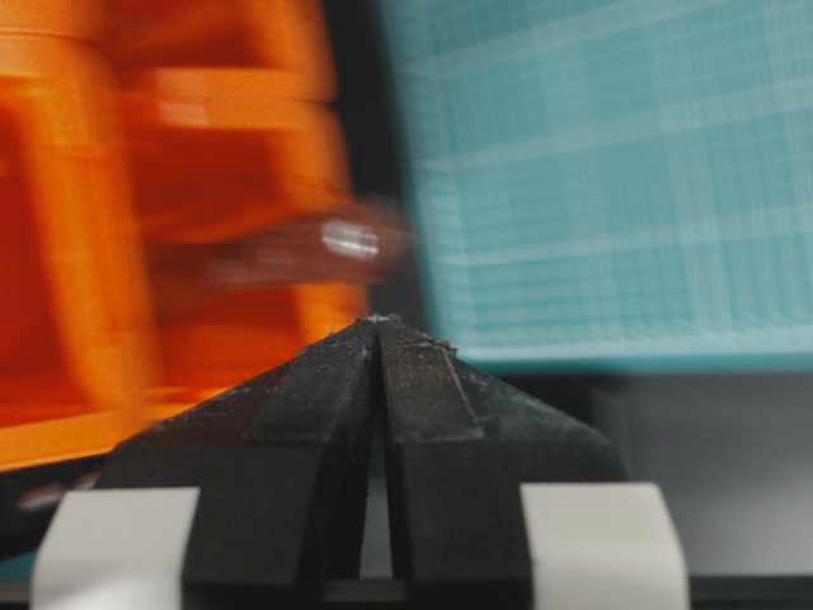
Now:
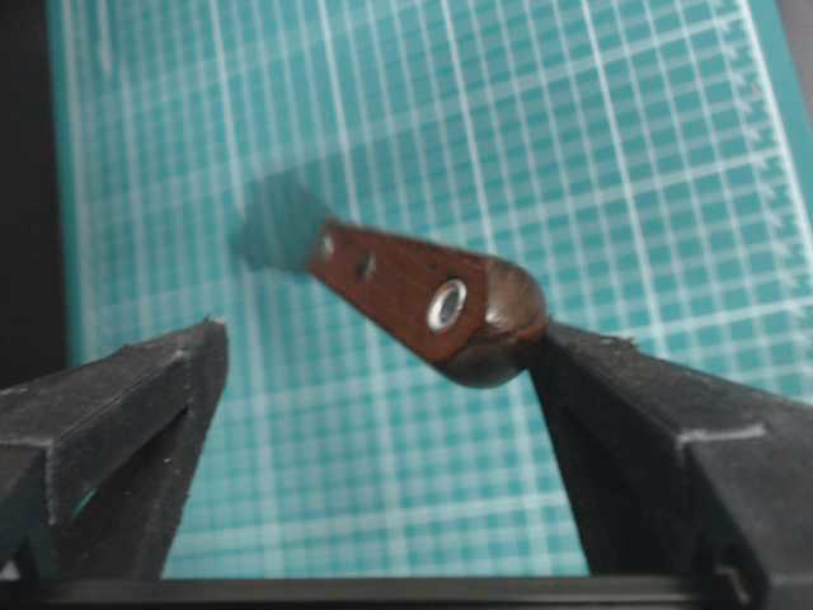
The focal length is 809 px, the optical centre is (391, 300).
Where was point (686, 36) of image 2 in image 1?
out of view
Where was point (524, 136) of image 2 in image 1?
out of view
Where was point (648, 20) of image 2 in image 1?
out of view
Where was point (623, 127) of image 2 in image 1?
out of view
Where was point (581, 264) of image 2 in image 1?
out of view
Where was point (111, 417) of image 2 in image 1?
on the gripper
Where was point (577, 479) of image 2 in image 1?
on the gripper
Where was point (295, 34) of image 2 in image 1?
out of view
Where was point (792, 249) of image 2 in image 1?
out of view
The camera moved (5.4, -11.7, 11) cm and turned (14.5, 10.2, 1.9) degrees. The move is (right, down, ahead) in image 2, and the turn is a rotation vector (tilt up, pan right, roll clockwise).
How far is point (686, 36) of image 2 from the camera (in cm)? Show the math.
Same point in image 1: out of view, so can't triangulate
Depth by eye ≈ 28.0 cm
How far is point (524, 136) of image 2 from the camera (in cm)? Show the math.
Same point in image 1: out of view, so can't triangulate
Depth by eye ≈ 29.7 cm
